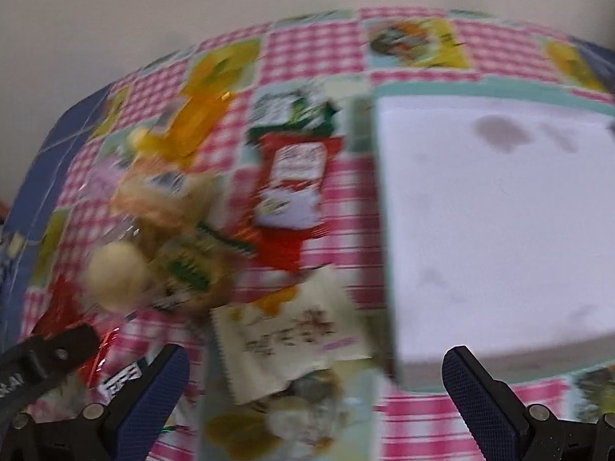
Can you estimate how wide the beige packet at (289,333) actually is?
5.1 cm

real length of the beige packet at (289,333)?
8.5 cm

